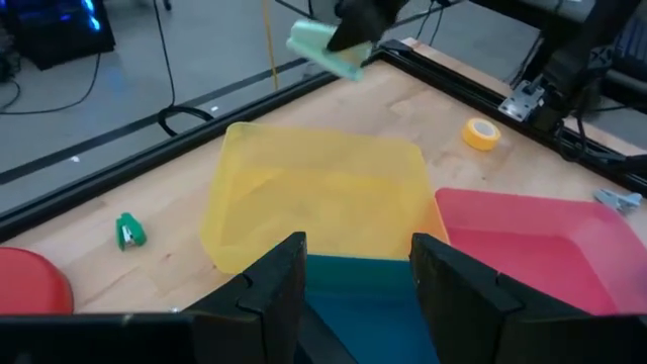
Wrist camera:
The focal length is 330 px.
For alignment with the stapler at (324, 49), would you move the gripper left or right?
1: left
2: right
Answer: 1: left
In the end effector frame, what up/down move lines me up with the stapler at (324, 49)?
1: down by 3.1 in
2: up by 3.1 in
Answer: 2: up by 3.1 in
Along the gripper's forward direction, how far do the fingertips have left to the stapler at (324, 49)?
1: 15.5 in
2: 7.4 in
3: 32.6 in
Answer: 1: 15.5 in
